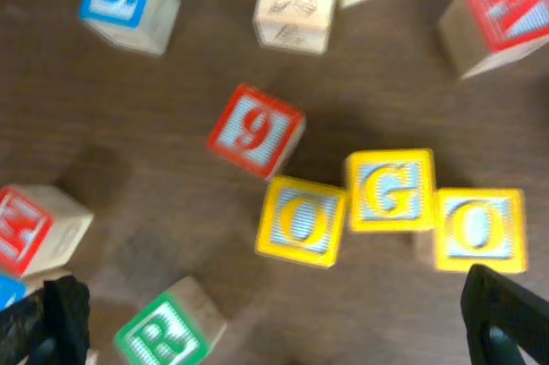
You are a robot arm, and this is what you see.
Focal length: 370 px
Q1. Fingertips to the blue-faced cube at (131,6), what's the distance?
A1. 136 millimeters.

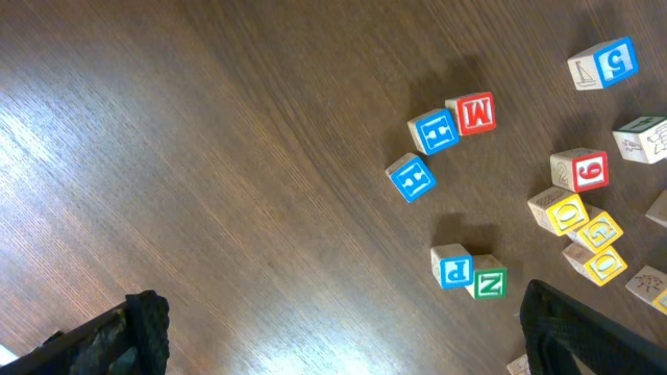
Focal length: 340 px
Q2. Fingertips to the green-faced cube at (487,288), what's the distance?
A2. 268 millimeters.

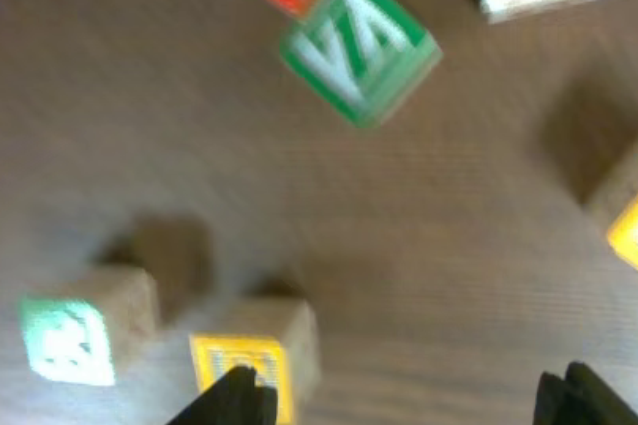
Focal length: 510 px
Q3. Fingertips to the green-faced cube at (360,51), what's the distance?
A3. 83 millimeters.

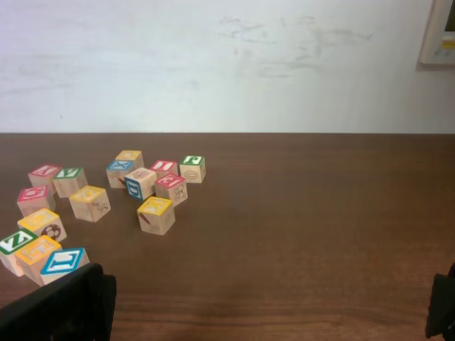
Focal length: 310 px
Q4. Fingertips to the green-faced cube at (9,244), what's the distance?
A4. 318 millimeters.

